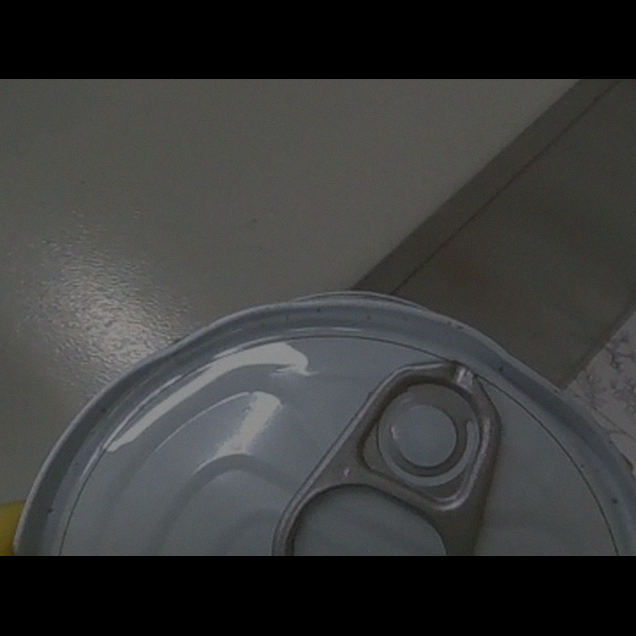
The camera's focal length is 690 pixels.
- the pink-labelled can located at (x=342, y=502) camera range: 7.7 cm
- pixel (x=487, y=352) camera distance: 8.1 cm
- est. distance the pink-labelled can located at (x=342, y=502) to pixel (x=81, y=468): 3.1 cm
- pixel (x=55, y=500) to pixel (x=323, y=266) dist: 11.6 cm
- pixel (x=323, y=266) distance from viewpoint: 18.7 cm
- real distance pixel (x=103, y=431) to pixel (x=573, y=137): 19.9 cm
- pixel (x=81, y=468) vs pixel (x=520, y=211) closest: pixel (x=81, y=468)
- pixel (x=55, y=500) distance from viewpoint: 8.1 cm
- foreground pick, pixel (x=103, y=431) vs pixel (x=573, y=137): pixel (x=103, y=431)
